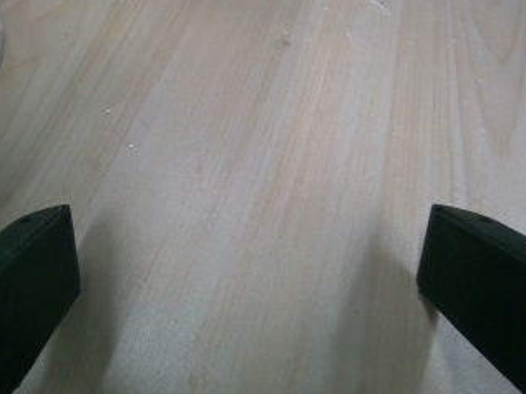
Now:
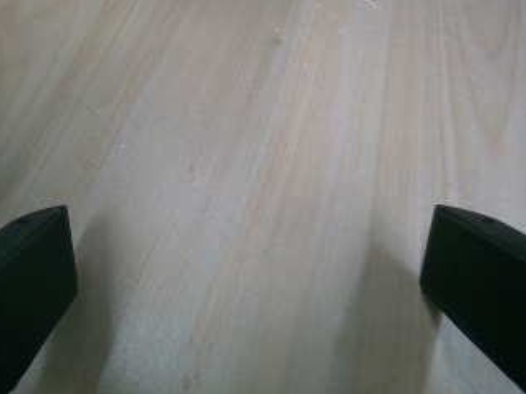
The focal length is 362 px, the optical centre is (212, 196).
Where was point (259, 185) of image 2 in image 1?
[267, 186]
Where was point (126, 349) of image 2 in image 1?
[133, 348]
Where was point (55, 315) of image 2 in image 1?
[63, 312]
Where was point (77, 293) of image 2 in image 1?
[79, 292]
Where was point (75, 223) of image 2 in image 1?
[83, 222]
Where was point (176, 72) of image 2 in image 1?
[185, 73]
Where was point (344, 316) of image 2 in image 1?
[350, 318]
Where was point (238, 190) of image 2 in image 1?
[245, 191]
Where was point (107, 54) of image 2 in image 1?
[116, 54]
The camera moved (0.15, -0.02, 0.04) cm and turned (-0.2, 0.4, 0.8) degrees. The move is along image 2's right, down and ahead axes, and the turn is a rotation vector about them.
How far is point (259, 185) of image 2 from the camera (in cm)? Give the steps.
Same point in image 1: (267, 186)
Lens distortion: small
Without the rotation = (267, 186) rotated by (0.2, -0.4, -0.8) degrees = (264, 184)
Shift in x = 264 - 259 = 5 px, too small to triangulate
Depth by eye ≈ 11.0 cm
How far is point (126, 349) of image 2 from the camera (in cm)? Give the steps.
Same point in image 1: (133, 348)
Lens distortion: small
Without the rotation = (133, 348) rotated by (0.2, -0.4, -0.8) degrees = (133, 348)
Shift in x = 133 - 126 = 7 px, too small to triangulate
Depth by eye ≈ 8.9 cm
